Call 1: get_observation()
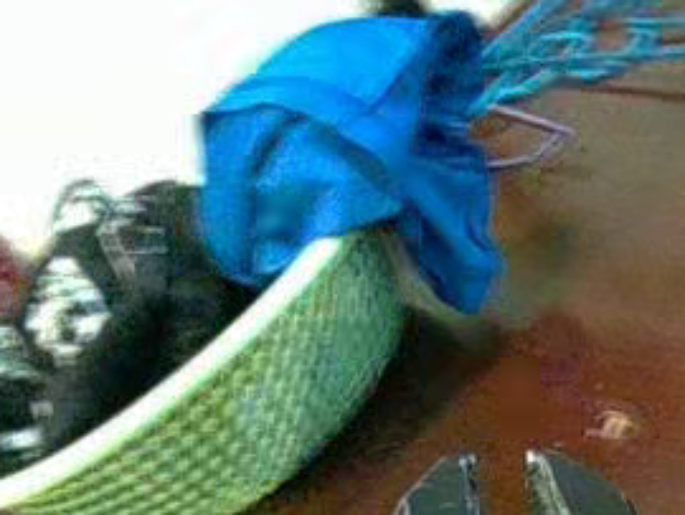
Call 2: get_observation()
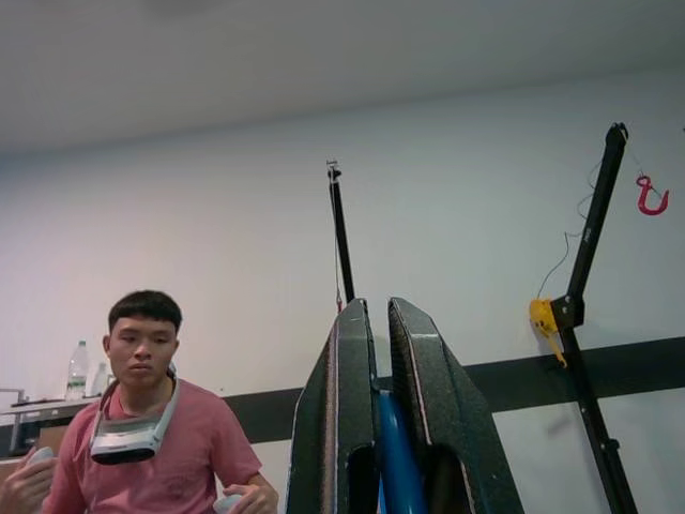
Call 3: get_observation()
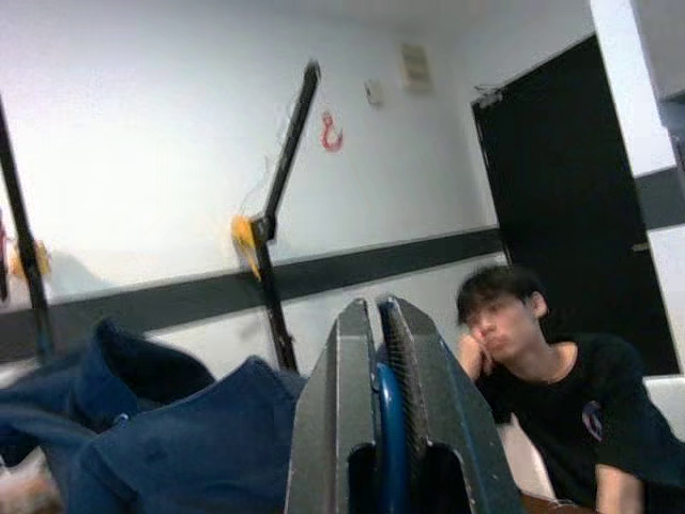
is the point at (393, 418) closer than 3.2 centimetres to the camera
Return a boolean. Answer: false
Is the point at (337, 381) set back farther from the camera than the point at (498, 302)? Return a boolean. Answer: false
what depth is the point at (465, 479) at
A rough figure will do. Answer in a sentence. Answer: Relative to the camera, the point at (465, 479) sits at a depth of 6 centimetres.
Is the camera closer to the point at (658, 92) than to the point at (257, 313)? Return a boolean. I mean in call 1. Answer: false
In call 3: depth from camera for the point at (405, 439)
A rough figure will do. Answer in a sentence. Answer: The point at (405, 439) lies at roughly 7 centimetres from the camera.
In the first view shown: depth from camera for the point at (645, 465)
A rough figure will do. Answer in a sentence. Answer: From the look of it, the point at (645, 465) is 34 centimetres from the camera.
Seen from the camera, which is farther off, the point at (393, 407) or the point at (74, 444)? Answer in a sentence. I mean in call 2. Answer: Between the point at (393, 407) and the point at (74, 444), the object deeper in the scene is the point at (74, 444).
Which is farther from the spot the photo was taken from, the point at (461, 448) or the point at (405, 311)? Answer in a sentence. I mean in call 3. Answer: Of the point at (461, 448) and the point at (405, 311), the one farther from the camera is the point at (405, 311).
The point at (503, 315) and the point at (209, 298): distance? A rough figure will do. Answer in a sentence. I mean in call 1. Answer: The real-world distance between the point at (503, 315) and the point at (209, 298) is approximately 14 centimetres.
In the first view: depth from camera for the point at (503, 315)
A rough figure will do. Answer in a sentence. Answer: Measured from the camera, the point at (503, 315) is 48 centimetres away.
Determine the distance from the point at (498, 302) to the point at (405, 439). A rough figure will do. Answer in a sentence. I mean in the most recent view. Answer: The point at (498, 302) and the point at (405, 439) sit about 93 centimetres from each other.
